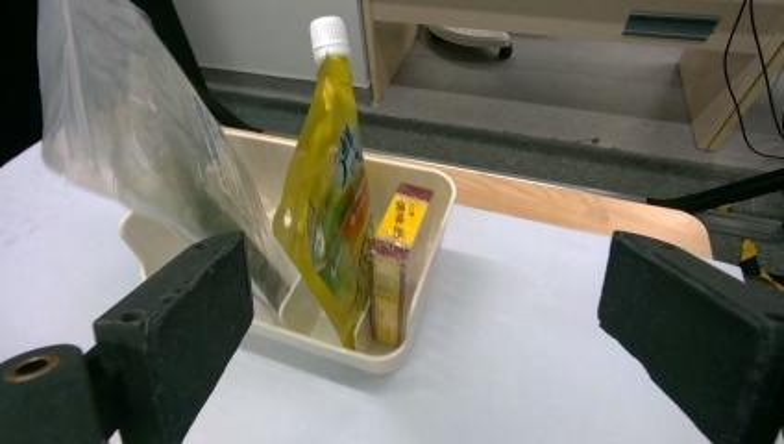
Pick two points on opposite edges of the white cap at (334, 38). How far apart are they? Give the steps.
Actual size ≈ 1.9 cm
Edge pixels: (313, 43), (347, 35)
Size in pixels = √((347 - 313)² + (43 - 35)²) = 35 px
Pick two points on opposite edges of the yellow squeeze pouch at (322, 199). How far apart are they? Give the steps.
Actual size ≈ 12.6 cm
Edge pixels: (322, 63), (322, 306)
Size in pixels = 306 - 63 = 243 px
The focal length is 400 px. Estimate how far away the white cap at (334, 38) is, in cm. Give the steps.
Depth = focal length · actual size / size in pixels = 400 · 1.9 / 35 = 21.7 cm
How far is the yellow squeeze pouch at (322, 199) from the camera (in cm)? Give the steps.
Depth = focal length · actual size / size in pixels = 400 · 12.6 / 243 = 20.7 cm
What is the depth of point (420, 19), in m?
1.29
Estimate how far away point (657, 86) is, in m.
1.51
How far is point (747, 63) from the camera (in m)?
1.09
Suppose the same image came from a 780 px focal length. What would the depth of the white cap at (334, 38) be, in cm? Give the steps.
Depth = focal length · actual size / size in pixels = 780 · 1.9 / 35 = 42.3 cm
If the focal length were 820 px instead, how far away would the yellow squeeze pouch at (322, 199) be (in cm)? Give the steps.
Depth = focal length · actual size / size in pixels = 820 · 12.6 / 243 = 42.5 cm
